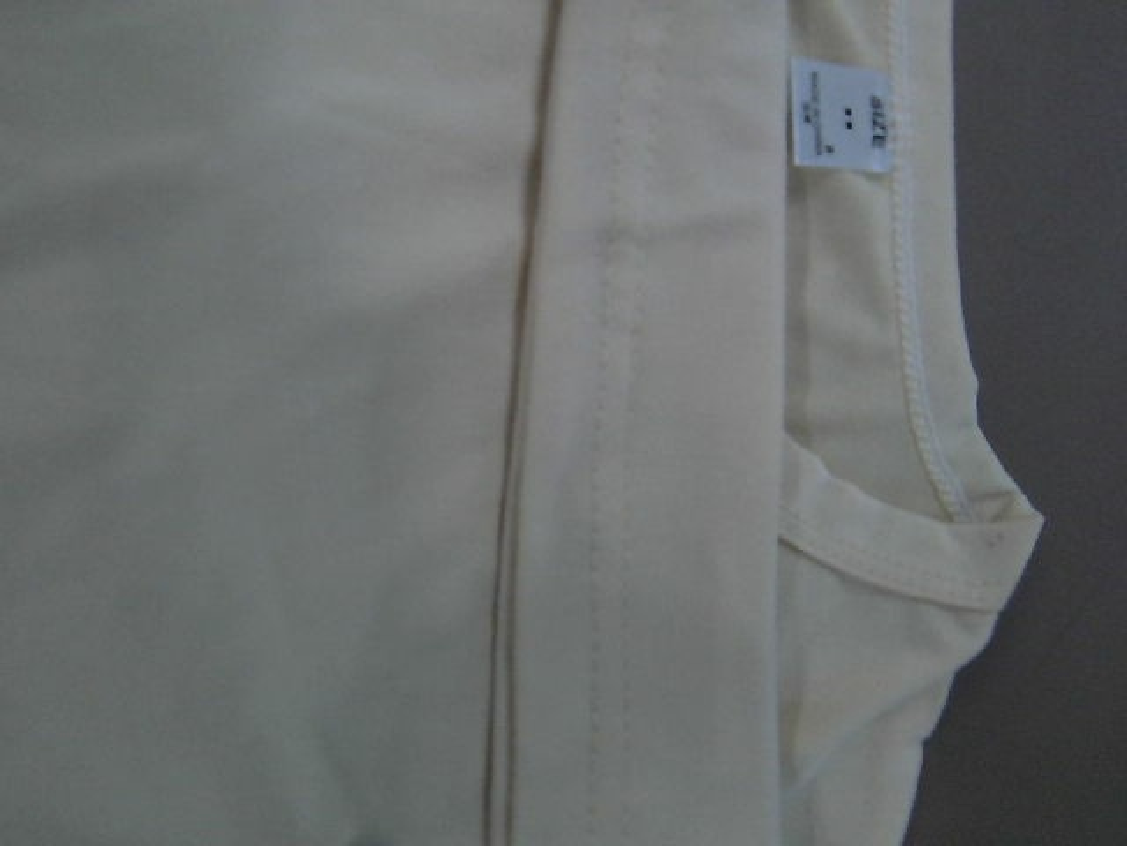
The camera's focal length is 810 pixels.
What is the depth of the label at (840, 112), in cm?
15.9
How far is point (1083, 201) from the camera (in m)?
0.184
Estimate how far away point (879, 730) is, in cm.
17.0
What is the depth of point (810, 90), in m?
0.157
